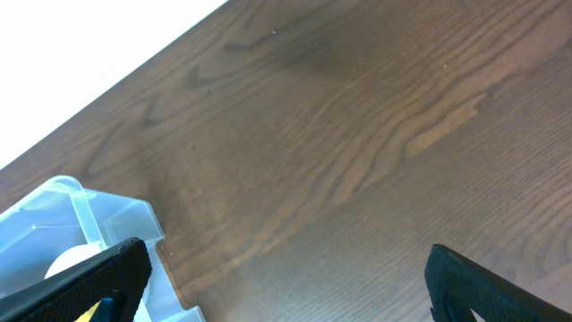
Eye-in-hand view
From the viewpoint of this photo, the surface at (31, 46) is 34.1 centimetres away.
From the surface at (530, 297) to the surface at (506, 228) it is 33.3 centimetres.
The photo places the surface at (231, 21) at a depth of 44.1 centimetres.
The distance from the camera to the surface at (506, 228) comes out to 32.2 centimetres.
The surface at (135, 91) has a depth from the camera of 45.7 centimetres.
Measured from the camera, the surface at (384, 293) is 33.7 centimetres away.
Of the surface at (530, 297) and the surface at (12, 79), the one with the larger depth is the surface at (12, 79).
